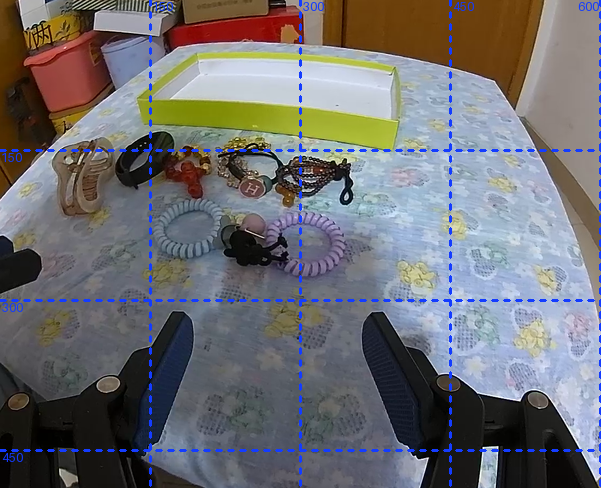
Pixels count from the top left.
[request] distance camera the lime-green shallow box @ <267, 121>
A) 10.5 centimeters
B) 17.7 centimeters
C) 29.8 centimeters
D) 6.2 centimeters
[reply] C
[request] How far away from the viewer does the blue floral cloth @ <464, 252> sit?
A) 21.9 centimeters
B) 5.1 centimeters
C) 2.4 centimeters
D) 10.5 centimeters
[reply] A
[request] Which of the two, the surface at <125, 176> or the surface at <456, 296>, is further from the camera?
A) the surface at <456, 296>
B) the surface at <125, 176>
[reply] B
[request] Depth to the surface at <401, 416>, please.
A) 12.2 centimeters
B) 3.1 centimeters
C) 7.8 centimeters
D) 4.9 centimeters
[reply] C
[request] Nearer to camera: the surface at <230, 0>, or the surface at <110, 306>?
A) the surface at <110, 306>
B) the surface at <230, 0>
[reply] A
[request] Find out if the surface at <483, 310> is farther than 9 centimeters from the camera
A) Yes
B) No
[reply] A
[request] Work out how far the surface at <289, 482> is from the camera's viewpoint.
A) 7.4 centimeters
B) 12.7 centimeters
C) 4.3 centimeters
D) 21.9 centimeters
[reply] B
